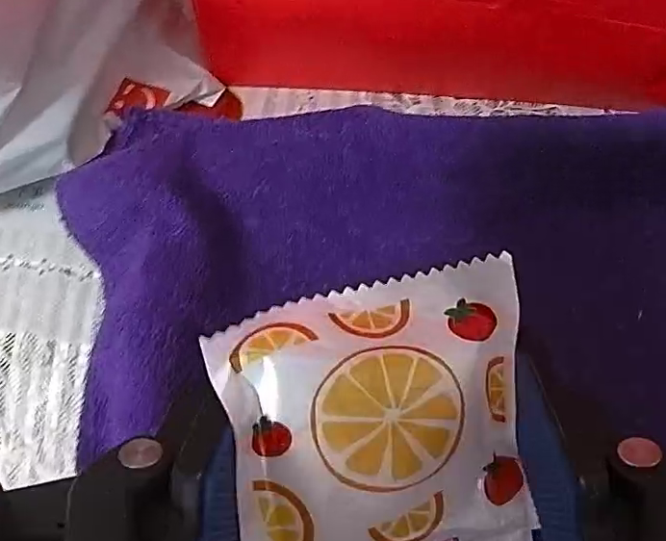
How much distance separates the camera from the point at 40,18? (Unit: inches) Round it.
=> about 6 inches
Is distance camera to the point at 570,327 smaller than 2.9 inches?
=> no
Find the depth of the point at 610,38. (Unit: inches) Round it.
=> about 7 inches
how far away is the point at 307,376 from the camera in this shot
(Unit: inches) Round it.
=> about 4 inches
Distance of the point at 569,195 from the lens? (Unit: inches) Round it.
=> about 7 inches
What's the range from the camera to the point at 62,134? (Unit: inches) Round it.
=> about 7 inches
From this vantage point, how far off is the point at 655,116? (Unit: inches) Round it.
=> about 7 inches
